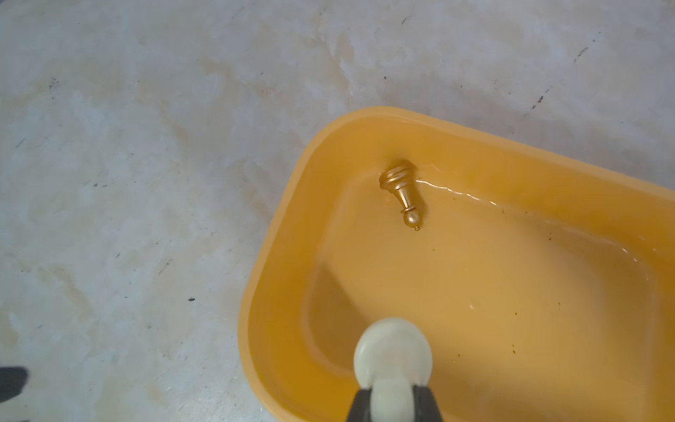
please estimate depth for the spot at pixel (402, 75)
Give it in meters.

The camera is 0.277 m from the spot at pixel (402, 75).

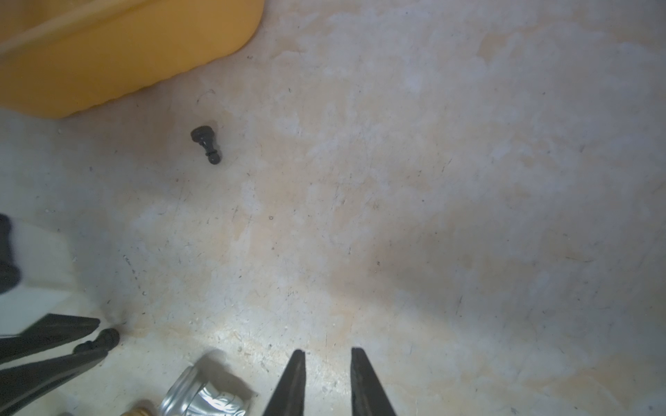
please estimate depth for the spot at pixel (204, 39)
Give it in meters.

The camera is 0.149 m from the spot at pixel (204, 39).

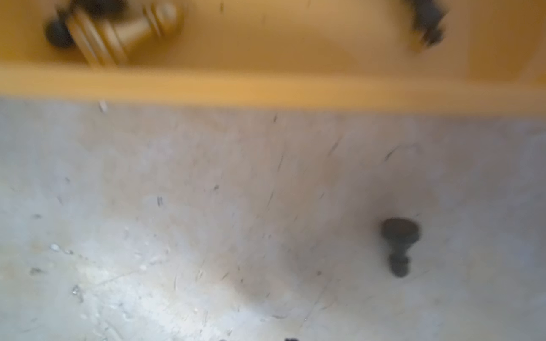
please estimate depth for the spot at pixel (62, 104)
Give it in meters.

The camera is 0.118 m from the spot at pixel (62, 104).

